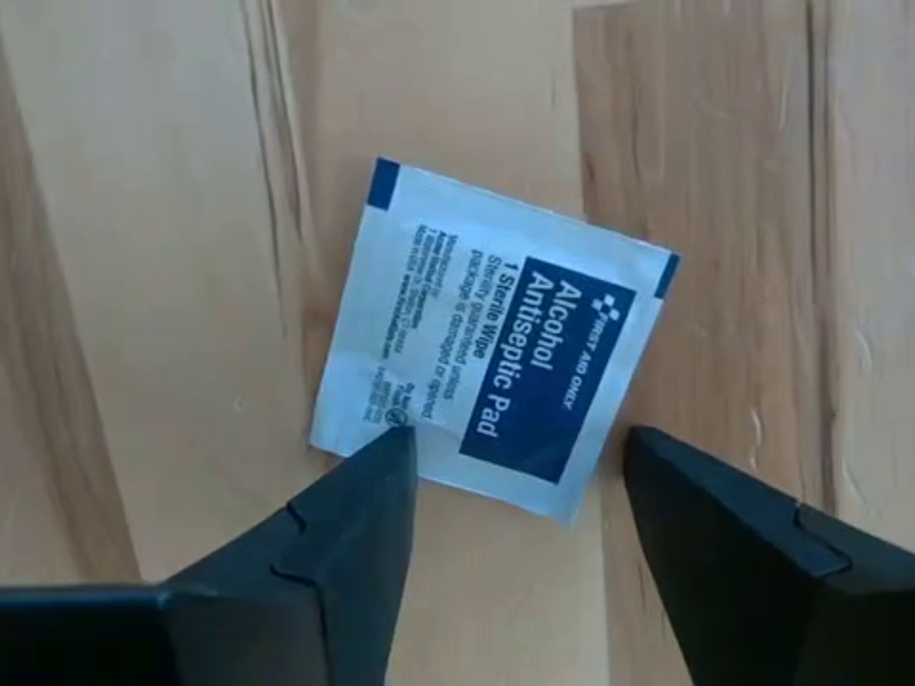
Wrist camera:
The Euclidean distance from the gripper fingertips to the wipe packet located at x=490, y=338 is 3 centimeters.
